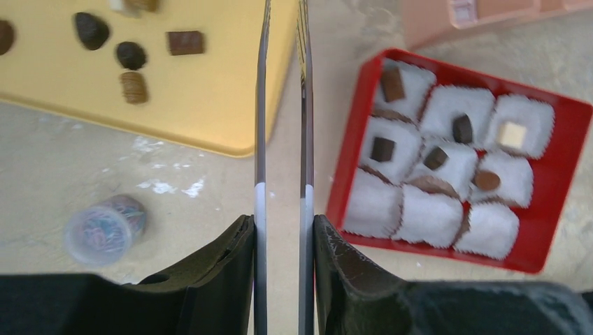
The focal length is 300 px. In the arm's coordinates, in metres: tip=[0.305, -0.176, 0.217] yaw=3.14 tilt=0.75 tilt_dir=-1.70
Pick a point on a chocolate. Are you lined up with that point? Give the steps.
Chocolate: at (91, 27)
Going straight down, the gripper lands at: (272, 176)
Error right in the picture ≈ -0.174 m
Error up in the picture ≈ 0.150 m
Picture right, in the arm's axes = (cos(yaw), sin(yaw)) = (cos(3.14), sin(3.14)) = (-1.000, 0.002)
Picture up, in the arm's axes = (-sin(yaw), cos(yaw)) = (-0.002, -1.000)
Move = error right × picture right + error up × picture up = -0.174 × (-1.000, 0.002) + 0.150 × (-0.002, -1.000) = (0.174, -0.150) m
New position = tip + move = (0.305, -0.176) + (0.174, -0.150) = (0.479, -0.326) m
Length of the move = √(0.174² + (-0.150)²) = 0.230 m
Lined up (within 0.02 m)? 0.230 ≥ 0.02, so no
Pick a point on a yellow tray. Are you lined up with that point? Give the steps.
Yellow tray: at (60, 77)
Going straight down, the gripper lands at: (272, 176)
Error right in the picture ≈ -0.216 m
Error up in the picture ≈ 0.105 m
Picture right, in the arm's axes = (cos(yaw), sin(yaw)) = (cos(3.14), sin(3.14)) = (-1.000, 0.002)
Picture up, in the arm's axes = (-sin(yaw), cos(yaw)) = (-0.002, -1.000)
Move = error right × picture right + error up × picture up = -0.216 × (-1.000, 0.002) + 0.105 × (-0.002, -1.000) = (0.216, -0.105) m
New position = tip + move = (0.305, -0.176) + (0.216, -0.105) = (0.521, -0.281) m
Length of the move = √(0.216² + (-0.105)²) = 0.240 m
Lined up (within 0.02 m)? 0.240 ≥ 0.02, so no
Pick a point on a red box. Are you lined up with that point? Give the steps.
Red box: at (552, 167)
Going straight down, the gripper lands at: (272, 176)
Error right in the picture ≈ 0.327 m
Error up in the picture ≈ 0.012 m
Picture right, in the arm's axes = (cos(yaw), sin(yaw)) = (cos(3.14), sin(3.14)) = (-1.000, 0.002)
Picture up, in the arm's axes = (-sin(yaw), cos(yaw)) = (-0.002, -1.000)
Move = error right × picture right + error up × picture up = 0.327 × (-1.000, 0.002) + 0.012 × (-0.002, -1.000) = (-0.327, -0.011) m
New position = tip + move = (0.305, -0.176) + (-0.327, -0.011) = (-0.022, -0.187) m
Length of the move = √((-0.327)² + (-0.011)²) = 0.327 m
Lined up (within 0.02 m)? 0.327 ≥ 0.02, so no
